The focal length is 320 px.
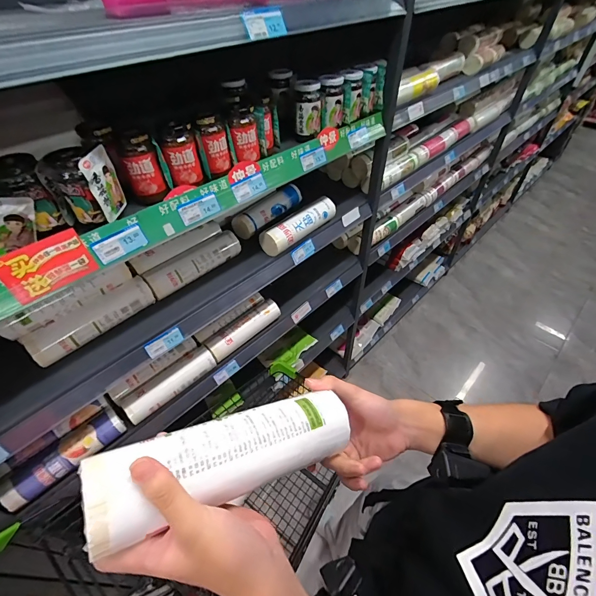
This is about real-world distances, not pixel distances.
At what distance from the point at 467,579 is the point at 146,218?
59.6cm

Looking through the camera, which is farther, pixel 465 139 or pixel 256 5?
pixel 465 139

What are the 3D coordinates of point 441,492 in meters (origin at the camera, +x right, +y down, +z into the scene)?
(0.160, 0.217, 0.362)

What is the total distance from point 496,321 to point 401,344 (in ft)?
2.208

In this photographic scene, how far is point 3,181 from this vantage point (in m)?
0.441

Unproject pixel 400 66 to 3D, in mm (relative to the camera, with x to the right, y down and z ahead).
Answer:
(263, -594, 831)

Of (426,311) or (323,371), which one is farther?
(426,311)

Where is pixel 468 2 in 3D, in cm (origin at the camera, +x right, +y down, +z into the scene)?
(48.0, -83.0, 90.9)

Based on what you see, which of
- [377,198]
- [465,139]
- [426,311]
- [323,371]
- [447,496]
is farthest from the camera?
[426,311]

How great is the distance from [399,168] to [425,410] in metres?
0.917

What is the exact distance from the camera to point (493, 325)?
81.11 inches

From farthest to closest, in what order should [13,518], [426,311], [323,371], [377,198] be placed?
[426,311], [323,371], [377,198], [13,518]

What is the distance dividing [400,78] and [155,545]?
41.82 inches

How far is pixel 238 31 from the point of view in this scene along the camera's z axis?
0.476 metres

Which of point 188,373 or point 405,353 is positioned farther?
point 405,353

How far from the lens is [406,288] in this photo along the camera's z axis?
6.910 feet

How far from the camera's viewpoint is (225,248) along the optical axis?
80.4 centimetres

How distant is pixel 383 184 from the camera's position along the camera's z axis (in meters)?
1.069

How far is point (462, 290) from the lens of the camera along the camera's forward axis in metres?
2.259

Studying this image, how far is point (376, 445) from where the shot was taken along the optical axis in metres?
0.394

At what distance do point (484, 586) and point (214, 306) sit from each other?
0.687m

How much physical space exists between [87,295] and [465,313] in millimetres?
2130

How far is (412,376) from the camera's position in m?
1.792
